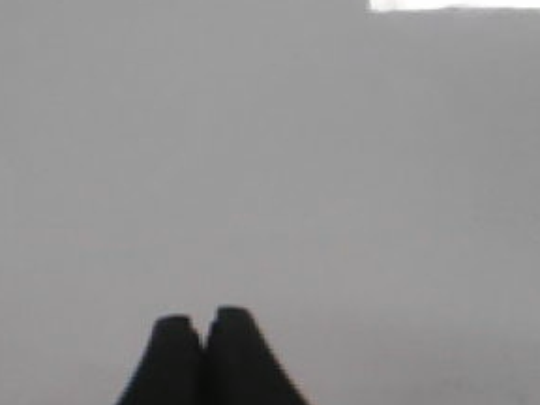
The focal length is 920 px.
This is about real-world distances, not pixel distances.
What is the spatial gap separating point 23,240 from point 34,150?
0.03 metres

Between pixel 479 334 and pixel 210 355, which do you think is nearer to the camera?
pixel 210 355

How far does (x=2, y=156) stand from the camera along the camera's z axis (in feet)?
1.10

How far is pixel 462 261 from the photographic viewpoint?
0.932ft

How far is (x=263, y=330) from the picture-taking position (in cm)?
29.5

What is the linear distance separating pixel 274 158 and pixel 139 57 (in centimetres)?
6.6

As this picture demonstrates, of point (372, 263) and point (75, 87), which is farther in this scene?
point (75, 87)

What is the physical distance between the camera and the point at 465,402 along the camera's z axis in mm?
274

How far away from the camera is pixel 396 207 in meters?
0.29

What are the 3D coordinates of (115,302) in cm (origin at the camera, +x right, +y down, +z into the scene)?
(-5.2, 3.4, 31.0)

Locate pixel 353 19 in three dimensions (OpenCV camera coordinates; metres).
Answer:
(0.028, -0.062, 0.312)

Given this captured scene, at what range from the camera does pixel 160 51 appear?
0.33m

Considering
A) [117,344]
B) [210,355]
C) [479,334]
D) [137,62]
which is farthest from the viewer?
[137,62]

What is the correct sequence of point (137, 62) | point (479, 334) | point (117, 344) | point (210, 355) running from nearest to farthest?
1. point (210, 355)
2. point (479, 334)
3. point (117, 344)
4. point (137, 62)

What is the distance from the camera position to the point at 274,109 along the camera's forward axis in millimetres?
312

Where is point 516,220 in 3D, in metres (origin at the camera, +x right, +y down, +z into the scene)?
(0.074, 0.005, 0.283)

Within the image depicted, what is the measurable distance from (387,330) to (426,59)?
0.09 metres

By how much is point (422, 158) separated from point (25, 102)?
0.487ft

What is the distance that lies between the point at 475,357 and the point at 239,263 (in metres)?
0.08

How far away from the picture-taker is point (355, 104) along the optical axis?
0.30 metres

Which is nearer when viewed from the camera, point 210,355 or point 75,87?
point 210,355

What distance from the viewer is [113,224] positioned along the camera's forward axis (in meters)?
0.32

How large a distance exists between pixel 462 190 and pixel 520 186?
0.02 m
